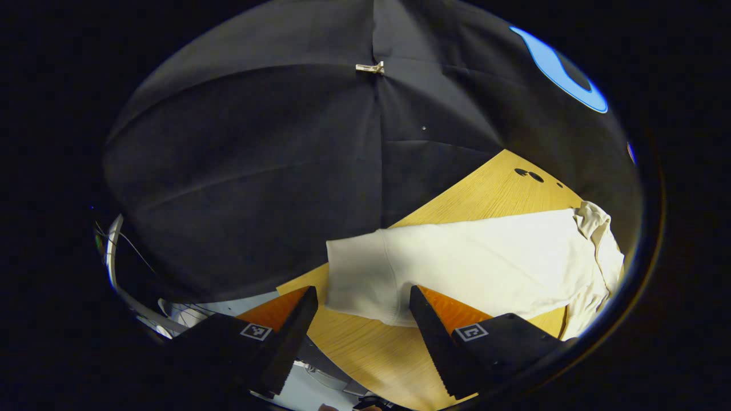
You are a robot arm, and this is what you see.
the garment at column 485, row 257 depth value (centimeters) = 18
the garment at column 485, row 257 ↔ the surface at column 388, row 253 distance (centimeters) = 12
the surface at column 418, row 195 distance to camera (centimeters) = 66
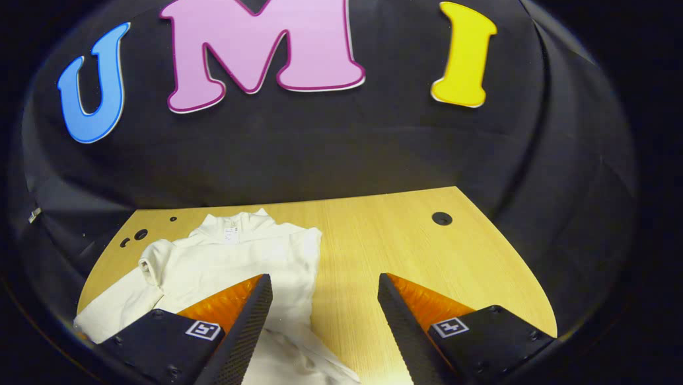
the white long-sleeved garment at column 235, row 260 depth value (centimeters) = 37
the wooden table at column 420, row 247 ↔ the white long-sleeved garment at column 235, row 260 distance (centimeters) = 38
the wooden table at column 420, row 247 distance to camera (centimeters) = 42
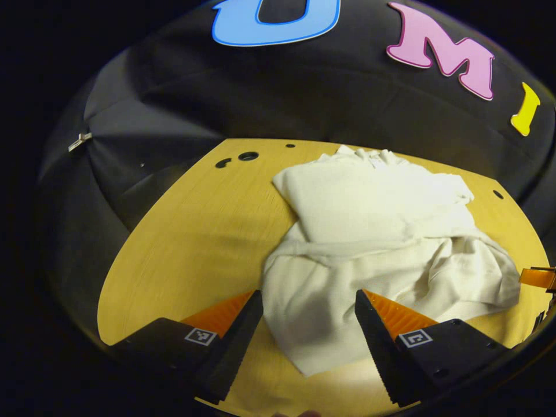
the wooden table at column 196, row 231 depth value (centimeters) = 27
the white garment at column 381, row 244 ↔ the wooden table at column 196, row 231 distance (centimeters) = 27
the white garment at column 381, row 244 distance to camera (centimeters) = 20
